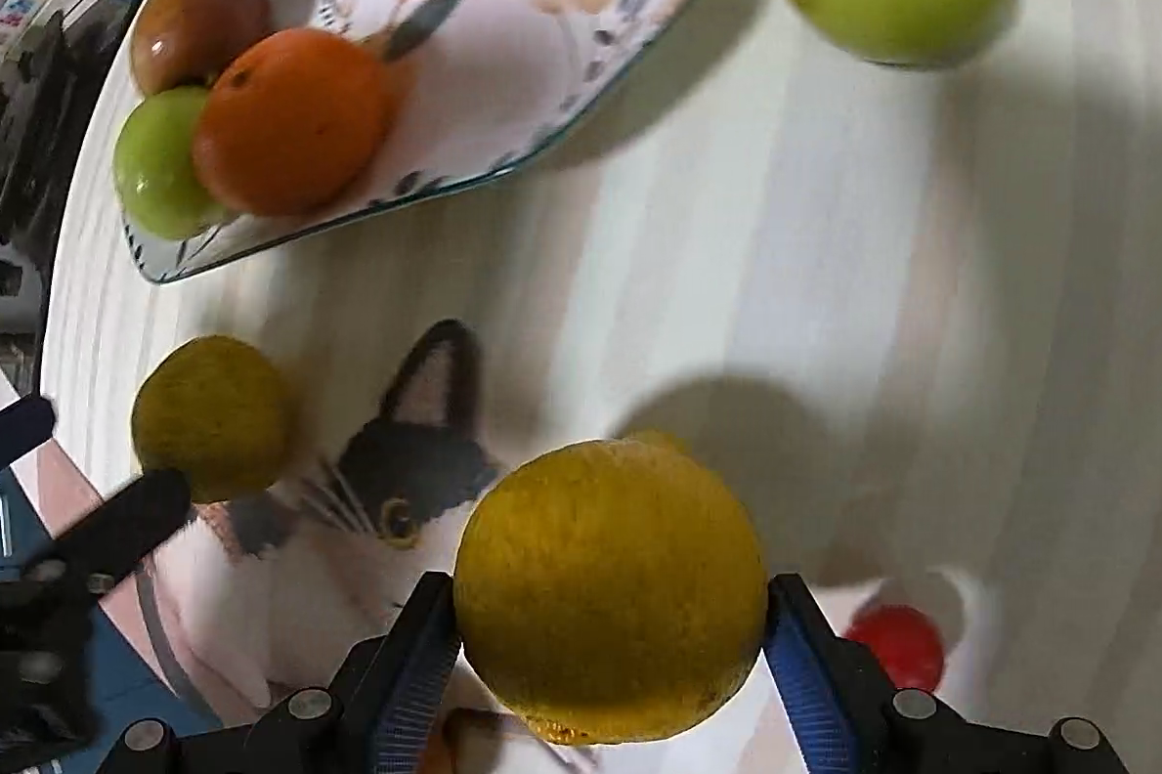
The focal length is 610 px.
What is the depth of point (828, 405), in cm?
13.4
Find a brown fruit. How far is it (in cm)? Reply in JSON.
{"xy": [198, 19], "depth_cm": 14.6}
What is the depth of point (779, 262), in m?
0.137
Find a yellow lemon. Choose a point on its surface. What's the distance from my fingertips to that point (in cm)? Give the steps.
Where the fingertips would meet: at (613, 595), depth ≈ 12.9 cm
Yellow lemon: at (611, 570), depth ≈ 9.2 cm
Forward = object depth - fingertip depth = 9.2 - 12.9 = -3.7 cm
Right of the fingertips ≈ -0.1 cm
Down from the fingertips ≈ -1.5 cm
Distance = sqrt(forward^2 + right^2 + down^2) = sqrt((-3.7)^2 + (-0.1)^2 + (-1.5)^2) = 4.0 cm
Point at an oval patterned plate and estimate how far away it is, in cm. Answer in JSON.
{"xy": [496, 67], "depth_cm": 15.2}
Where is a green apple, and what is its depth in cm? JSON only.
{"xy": [160, 191], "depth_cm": 15.6}
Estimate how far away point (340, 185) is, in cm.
15.2
